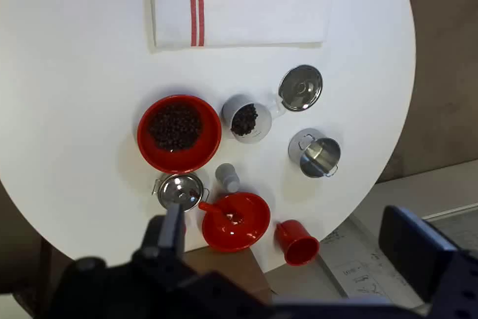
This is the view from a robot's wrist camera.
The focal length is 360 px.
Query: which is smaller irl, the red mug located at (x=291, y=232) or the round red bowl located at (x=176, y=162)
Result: red mug
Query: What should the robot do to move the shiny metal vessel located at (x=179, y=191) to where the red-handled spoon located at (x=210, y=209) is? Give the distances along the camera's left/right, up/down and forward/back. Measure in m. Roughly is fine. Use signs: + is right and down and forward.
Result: (0.06, 0.04, 0.02)
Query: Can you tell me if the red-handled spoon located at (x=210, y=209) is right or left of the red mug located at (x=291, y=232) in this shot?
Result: left
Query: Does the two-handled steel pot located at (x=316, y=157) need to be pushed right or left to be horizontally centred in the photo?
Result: left
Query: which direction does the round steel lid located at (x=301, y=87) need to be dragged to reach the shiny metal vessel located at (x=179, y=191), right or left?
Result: left
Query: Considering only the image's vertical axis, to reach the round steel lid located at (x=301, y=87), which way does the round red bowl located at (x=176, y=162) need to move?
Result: up
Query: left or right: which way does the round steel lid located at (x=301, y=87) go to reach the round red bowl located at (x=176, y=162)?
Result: left
